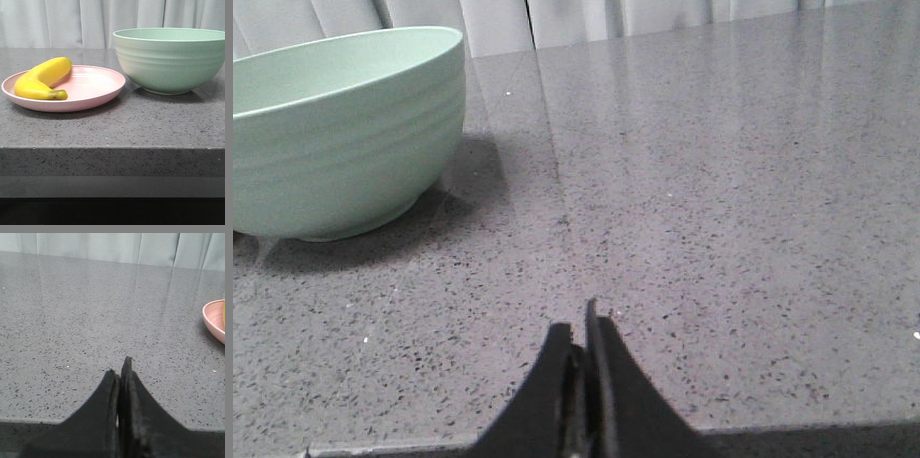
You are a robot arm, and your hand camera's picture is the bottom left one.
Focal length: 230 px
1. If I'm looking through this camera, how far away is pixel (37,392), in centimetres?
20.8 cm
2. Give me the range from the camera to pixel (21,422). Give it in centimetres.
18.1 cm
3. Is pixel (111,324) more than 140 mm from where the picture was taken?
yes
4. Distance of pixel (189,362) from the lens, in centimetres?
26.2 cm
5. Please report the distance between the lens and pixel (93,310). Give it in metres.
0.376 m
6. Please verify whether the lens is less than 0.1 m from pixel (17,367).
no
